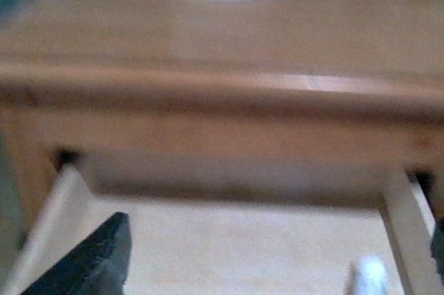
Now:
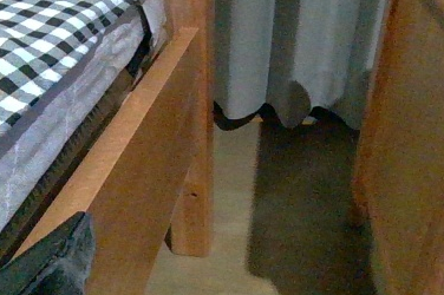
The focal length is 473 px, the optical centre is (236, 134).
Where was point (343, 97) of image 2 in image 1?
hidden
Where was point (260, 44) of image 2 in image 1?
hidden
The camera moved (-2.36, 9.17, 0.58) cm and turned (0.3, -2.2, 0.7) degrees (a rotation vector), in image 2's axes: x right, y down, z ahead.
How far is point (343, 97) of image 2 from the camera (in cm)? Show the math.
Match in image 1: hidden, so can't triangulate
Depth by eye ≈ 110.6 cm
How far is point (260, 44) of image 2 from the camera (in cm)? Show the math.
Match in image 1: hidden, so can't triangulate
Depth by eye ≈ 97.2 cm
